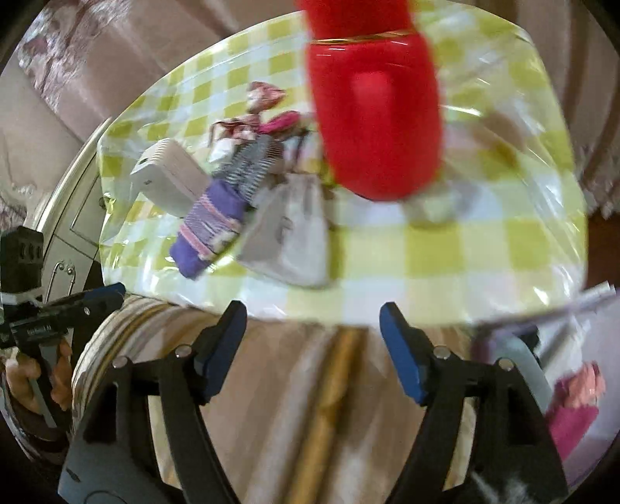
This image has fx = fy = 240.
Query: From this vantage point, how far off is the pale grey cloth at (x=291, y=240)?
A) 16.5 inches B) 9.2 inches
Result: B
Query: How far from the camera would you say the spot at (x=312, y=242) is?
A) 3.2 inches B) 15.1 inches C) 5.4 inches D) 9.0 inches
Result: D
Query: depth from camera for the spot at (x=465, y=164)
A) 4.4 inches B) 1.0 inches C) 2.1 inches D) 9.1 inches
Result: D
Query: For this image, determine the depth of the spot at (x=153, y=99).
A) 166.5 inches B) 79.9 inches C) 38.4 inches D) 18.4 inches
Result: D
Query: Of the spot at (x=481, y=127) and the spot at (x=507, y=283), which lies nearer to the camera?
A) the spot at (x=507, y=283) B) the spot at (x=481, y=127)
Result: A
Query: need distance the spot at (x=412, y=244) to the pale grey cloth at (x=291, y=240)
A) 2.6 inches B) 4.6 inches
Result: B
Query: Let me check the distance from the spot at (x=481, y=127) to the spot at (x=153, y=99).
A) 30.0 inches B) 16.1 inches C) 56.0 inches D) 8.6 inches
Result: A
Query: What's the straight distance from the spot at (x=507, y=283) over to the spot at (x=312, y=242)?
A) 7.7 inches B) 29.5 inches C) 3.9 inches D) 15.1 inches
Result: A
